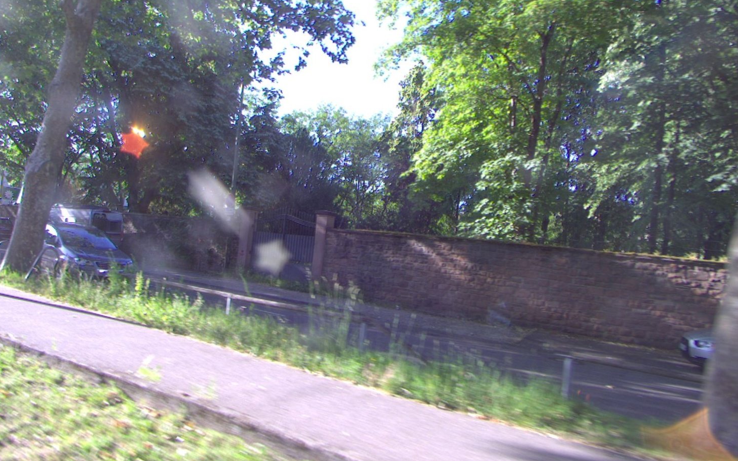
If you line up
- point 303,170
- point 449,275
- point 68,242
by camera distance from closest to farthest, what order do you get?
point 68,242 → point 449,275 → point 303,170

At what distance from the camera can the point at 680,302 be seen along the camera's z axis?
1431 centimetres

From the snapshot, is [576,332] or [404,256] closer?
[576,332]

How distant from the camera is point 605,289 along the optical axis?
15065 mm

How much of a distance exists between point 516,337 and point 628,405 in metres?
6.94

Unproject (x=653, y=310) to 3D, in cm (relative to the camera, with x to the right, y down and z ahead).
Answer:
(794, 220, 1455)

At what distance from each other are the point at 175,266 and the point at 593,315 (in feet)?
62.4

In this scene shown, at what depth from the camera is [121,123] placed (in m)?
32.2

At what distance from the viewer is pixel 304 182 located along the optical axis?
35333 mm

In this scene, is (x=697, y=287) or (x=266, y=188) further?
(x=266, y=188)

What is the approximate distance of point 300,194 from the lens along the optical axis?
106ft

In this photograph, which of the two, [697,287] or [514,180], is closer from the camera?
[697,287]

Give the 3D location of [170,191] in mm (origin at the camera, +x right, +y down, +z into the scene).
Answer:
(-13754, -2604, 33841)

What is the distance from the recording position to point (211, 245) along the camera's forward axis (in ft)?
76.7

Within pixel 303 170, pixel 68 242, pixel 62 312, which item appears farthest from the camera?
pixel 303 170

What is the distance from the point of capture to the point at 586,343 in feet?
46.9

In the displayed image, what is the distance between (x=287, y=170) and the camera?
3320cm

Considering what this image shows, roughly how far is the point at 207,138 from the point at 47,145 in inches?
731

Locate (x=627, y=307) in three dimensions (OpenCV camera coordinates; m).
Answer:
(7.39, 2.15, 14.81)

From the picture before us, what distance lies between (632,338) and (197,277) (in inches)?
668

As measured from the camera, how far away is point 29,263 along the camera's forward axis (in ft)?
33.8

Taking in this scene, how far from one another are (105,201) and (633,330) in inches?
1170

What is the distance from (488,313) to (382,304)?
149 inches
